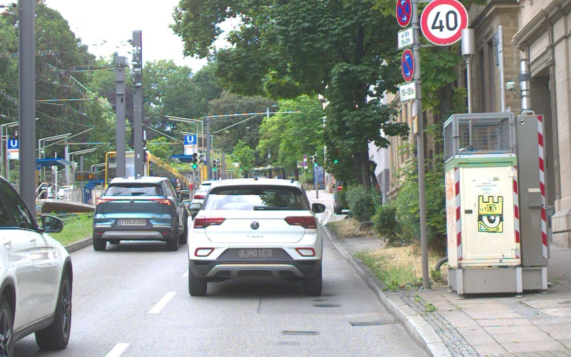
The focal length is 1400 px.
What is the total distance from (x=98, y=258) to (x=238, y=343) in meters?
15.9

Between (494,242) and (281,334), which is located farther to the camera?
(494,242)

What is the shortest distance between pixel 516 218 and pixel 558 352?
3.92 meters

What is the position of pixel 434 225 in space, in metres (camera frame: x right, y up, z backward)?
(2.12, -0.67, -19.88)

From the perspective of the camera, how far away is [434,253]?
69.1 ft

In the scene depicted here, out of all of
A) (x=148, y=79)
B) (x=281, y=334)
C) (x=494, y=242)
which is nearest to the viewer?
(x=281, y=334)

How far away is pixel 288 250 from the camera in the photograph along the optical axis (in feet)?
57.0

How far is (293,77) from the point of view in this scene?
38283mm

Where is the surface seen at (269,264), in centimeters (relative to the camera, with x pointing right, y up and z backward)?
(-20, -107, -1742)

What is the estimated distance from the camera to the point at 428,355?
41.4 ft

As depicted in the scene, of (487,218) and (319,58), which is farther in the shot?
(319,58)

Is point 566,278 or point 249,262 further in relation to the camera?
point 566,278

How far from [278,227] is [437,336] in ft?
15.1

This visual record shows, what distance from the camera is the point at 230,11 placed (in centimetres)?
3837

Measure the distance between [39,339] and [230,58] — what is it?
90.6ft

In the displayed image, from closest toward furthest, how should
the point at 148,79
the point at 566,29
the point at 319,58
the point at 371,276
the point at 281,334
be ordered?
the point at 281,334, the point at 371,276, the point at 566,29, the point at 319,58, the point at 148,79

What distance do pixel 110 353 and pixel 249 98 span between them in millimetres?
29908

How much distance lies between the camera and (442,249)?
20095 mm

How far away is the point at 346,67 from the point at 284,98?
10.2 meters

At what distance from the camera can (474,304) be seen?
627 inches

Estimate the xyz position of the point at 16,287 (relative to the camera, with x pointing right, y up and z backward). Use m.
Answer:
(-1.88, -0.75, -9.72)

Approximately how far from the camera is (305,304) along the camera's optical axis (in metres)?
18.1

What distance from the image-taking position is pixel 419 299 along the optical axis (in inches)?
664
